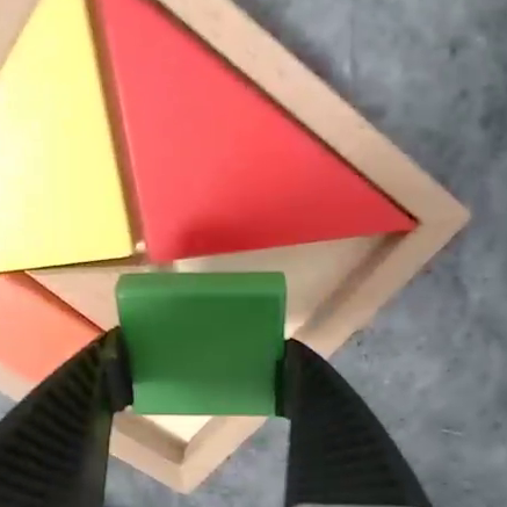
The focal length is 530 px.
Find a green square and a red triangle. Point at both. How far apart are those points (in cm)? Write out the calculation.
Green square: at (202, 339), depth ~ 12.1 cm
Red triangle: at (226, 142), depth ~ 12.9 cm
Gap in the image plane ~ 4.8 cm
Depth gap = 12.9 - 12.1 = 0.8 cm
Distance = sqrt(gap in the image plane**2 + depth gap**2) = sqrt(4.8**2 + 0.8**2) = 4.9 cm
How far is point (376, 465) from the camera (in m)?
0.086
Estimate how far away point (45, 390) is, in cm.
10.4
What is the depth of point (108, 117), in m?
0.127
